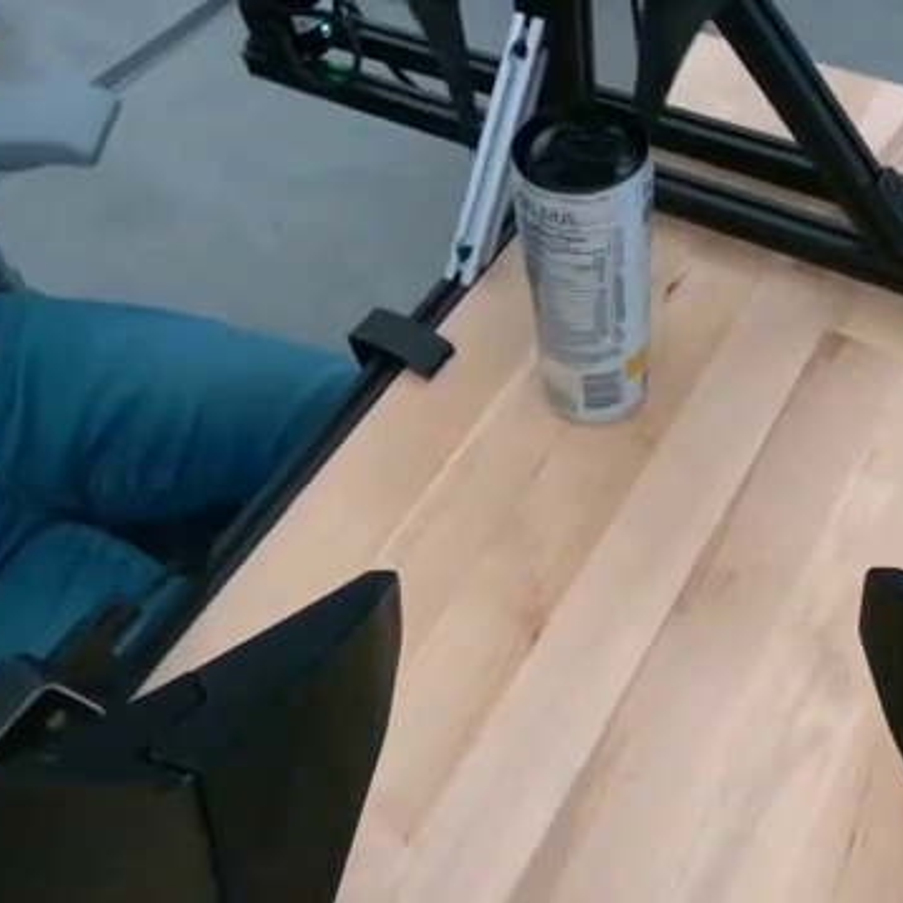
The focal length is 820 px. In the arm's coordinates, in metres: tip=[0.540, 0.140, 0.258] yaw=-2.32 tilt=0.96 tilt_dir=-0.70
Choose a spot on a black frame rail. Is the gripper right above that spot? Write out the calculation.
Black frame rail: pixel (445, 288)
Going straight down, the gripper lands at: (639, 877)
Offset right in the picture ≈ -0.104 m
Offset up in the picture ≈ 0.319 m
Picture right, in the arm's axes = (cos(yaw), sin(yaw)) = (cos(-2.32), sin(-2.32)) = (-0.681, -0.732)
Picture up, in the arm's axes = (-sin(yaw), cos(yaw)) = (0.732, -0.681)
Move = offset right × picture right + offset up × picture up = -0.104 × (-0.681, -0.732) + 0.319 × (0.732, -0.681) = (0.304, -0.141) m
New position = tip + move = (0.540, 0.140) + (0.304, -0.141) = (0.844, -0.001) m
Length of the move = √(0.304² + (-0.141)²) = 0.335 m
Lined up (within 0.02 m)? 0.335 ≥ 0.02, so no
